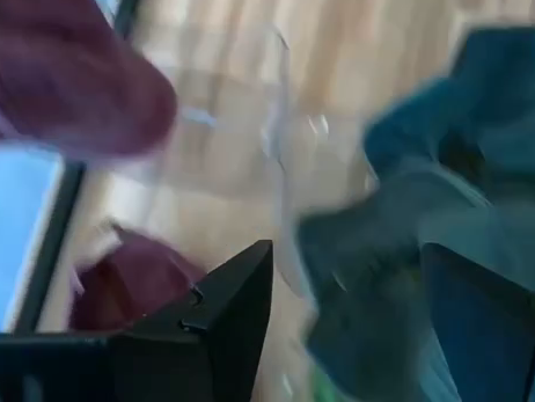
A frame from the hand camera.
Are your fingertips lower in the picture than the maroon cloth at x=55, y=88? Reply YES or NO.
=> YES
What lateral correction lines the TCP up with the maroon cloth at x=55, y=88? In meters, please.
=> left: 0.245
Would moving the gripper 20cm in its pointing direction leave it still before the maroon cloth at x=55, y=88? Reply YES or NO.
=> YES
